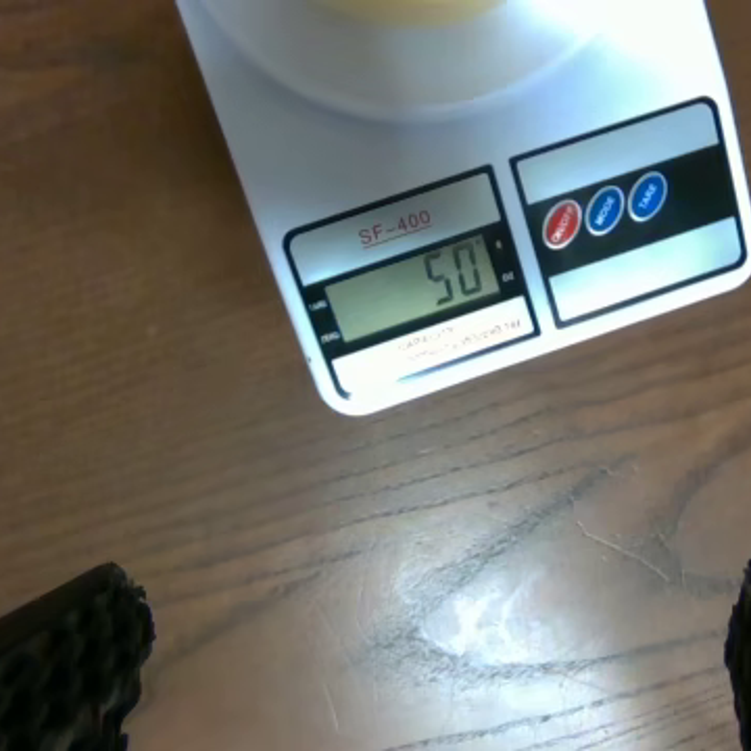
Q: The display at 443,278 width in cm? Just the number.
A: 1.9
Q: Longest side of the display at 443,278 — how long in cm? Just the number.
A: 5.1
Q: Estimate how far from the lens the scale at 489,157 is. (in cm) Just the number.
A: 20.5
